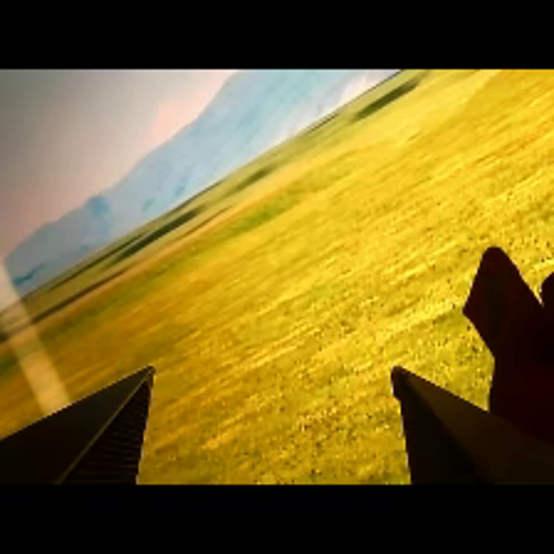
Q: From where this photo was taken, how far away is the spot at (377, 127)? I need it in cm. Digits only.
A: 37.3
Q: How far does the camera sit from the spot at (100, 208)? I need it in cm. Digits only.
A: 45.5
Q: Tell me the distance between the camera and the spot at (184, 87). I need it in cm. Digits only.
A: 42.0
